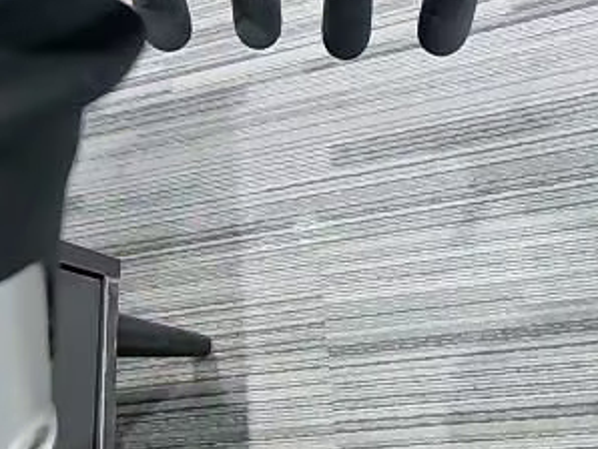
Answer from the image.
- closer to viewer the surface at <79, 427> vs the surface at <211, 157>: surface at <79, 427>
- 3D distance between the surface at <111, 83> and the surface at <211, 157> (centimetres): 67.5
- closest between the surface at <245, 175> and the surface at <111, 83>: surface at <111, 83>
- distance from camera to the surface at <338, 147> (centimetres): 69.3
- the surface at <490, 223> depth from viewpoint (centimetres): 63.4
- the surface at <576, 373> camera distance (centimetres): 57.7
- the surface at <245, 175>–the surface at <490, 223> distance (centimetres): 27.1
